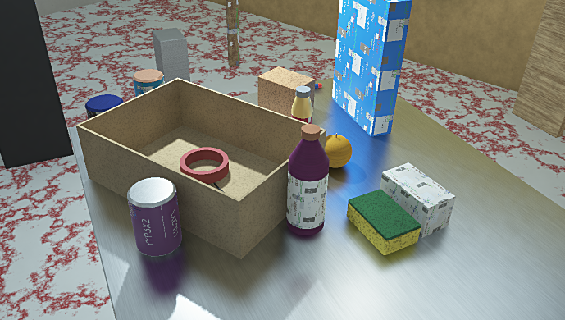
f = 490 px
Any idea how far the can at <155, 216> is from the box at <370, 52> (centimeters)?
58.5

Could you work out the distance between the spot at pixel <269, 140> and the spot at pixel <249, 240> (centimeters)?
26.7

quick q: the spot at pixel <157, 150> farther from cam than the can at <155, 216>?
yes

In this picture, how far from the camera is the box at <370, 52> (centimeters)?
105.7

In this picture, how far from the camera is the spot at pixel <123, 104> (centimeters)?
97.9

Guess how far the spot at pixel <438, 187> is from the lens. (in centimeters)
85.8

